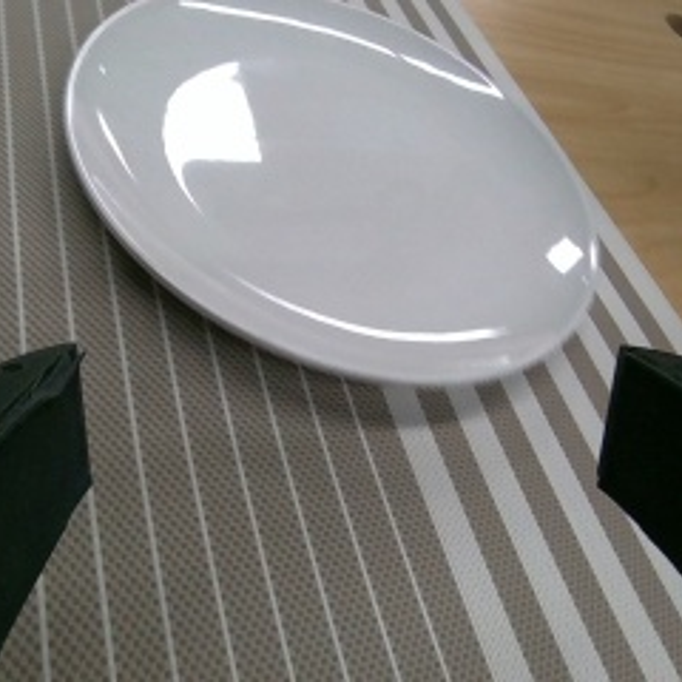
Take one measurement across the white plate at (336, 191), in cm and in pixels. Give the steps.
Physical span ≈ 19.3 cm
Edges: (77, 58), (583, 311)
Apparent span = √((583 − 77)² + (311 − 58)²) = 566 px
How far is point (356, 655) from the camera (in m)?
0.146
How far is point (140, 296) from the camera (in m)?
0.184
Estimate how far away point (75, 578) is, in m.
0.138
